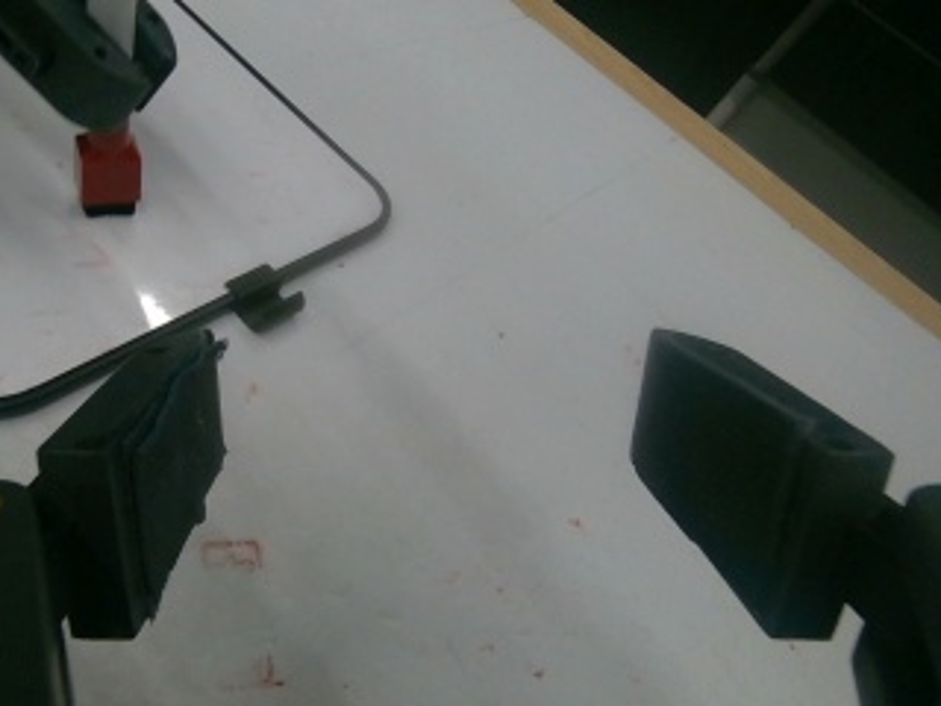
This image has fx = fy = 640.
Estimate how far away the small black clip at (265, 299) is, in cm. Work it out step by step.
Physical size ≈ 1.7 cm
Endpoints: (250, 272), (278, 321)
Apparent size = √((278 − 250)² + (321 − 272)²) = 56 px
Depth = focal length × physical size / apparent size = 640 × 1.7 / 56 = 19.4 cm
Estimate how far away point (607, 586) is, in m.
0.18
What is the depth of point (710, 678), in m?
0.17
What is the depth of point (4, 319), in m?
0.16
